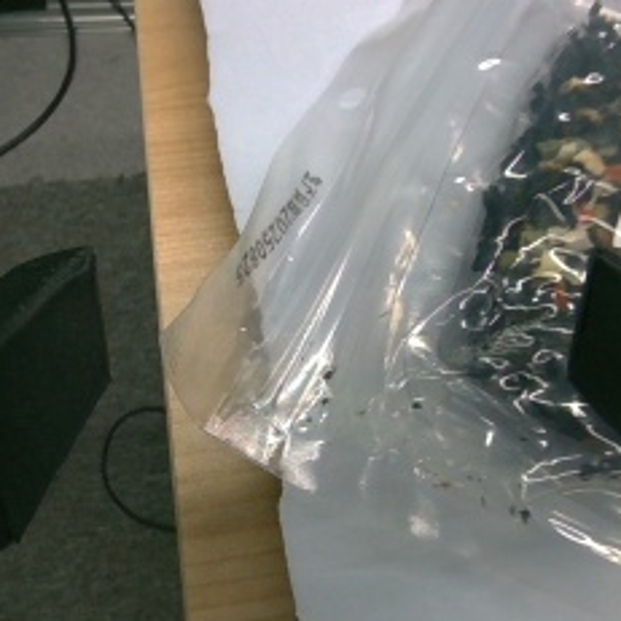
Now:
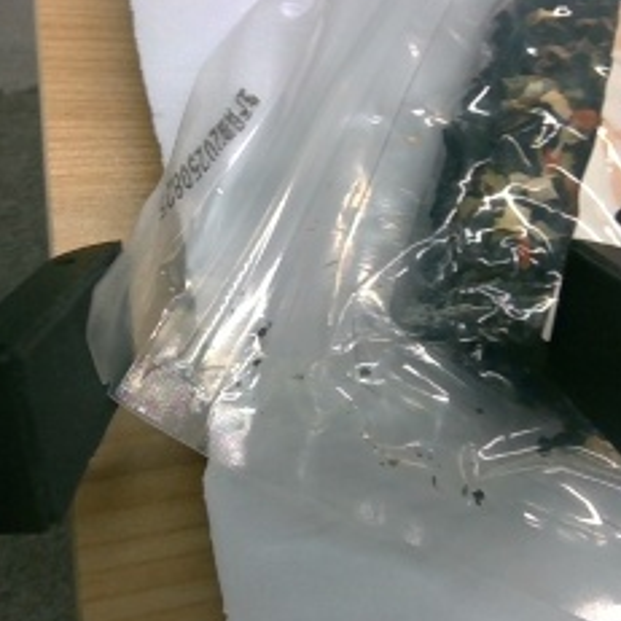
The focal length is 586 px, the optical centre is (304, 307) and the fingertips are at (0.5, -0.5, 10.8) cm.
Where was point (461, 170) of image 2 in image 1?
[498, 228]
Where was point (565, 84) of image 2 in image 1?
[597, 143]
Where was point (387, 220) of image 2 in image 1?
[433, 274]
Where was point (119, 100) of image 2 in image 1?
[210, 198]
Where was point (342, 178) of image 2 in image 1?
[393, 242]
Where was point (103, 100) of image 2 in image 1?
[198, 199]
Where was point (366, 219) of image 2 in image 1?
[414, 274]
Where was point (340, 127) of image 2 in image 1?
[390, 199]
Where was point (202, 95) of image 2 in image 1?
[274, 179]
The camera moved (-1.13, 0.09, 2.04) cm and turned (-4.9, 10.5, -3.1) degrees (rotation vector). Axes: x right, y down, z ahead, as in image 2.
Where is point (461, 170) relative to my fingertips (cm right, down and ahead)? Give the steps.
In image 1: (498, 228)
Lens distortion: small
Corrected for the turn = (498, 228) rotated by (4.9, -10.5, 3.1) degrees = (391, 188)
Parallax in x = 391 - 461 = -70 px
Pixels from centre = 391 - 304 = 87 px
Depth = (focal length * move right - pixels from centre * move ahead) / parallax = (586 * (-1.13) - 87 * 2.04) / (-70) = (-662.18 - 177.48) / (-70) = -839.66 / (-70) = 12.0 cm
Right of the camera = (x - centre x) * depth / focal length = (461 - 304) * 12.0 / 586 = 3.2 cm
Down from the camera = (y - centre y) * depth / focal length = (170 - 307) * 12.0 / 586 = -2.8 cm
From the fingertips = (right, down, depth) - fingertips = (3.2, -2.8, 12.0) - (0.5, -0.5, 10.8) = (2.7, -2.3, 1.2) cm
Would closing now pinch that exact spot? no
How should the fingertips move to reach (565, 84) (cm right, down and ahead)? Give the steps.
In image 1: (597, 143)
Lens distortion: small
Corrected for the turn = (597, 143) rotated by (4.9, -10.5, 3.1) degrees = (487, 114)
Parallax in x = 487 - 565 = -78 px
Pixels from centre = 487 - 304 = 183 px
Depth = (focal length * move right - pixels from centre * move ahead) / parallax = (586 * (-1.13) - 183 * 2.04) / (-78) = (-662.18 - 373.32) / (-78) = -1035.5 / (-78) = 13.3 cm
Right of the camera = (x - centre x) * depth / focal length = (565 - 304) * 13.3 / 586 = 5.9 cm
Down from the camera = (y - centre y) * depth / focal length = (84 - 307) * 13.3 / 586 = -5.1 cm
From the fingertips = (right, down, depth) - fingertips = (5.9, -5.1, 13.3) - (0.5, -0.5, 10.8) = (5.4, -4.6, 2.5) cm
Would closing now pinch that exact spot? no
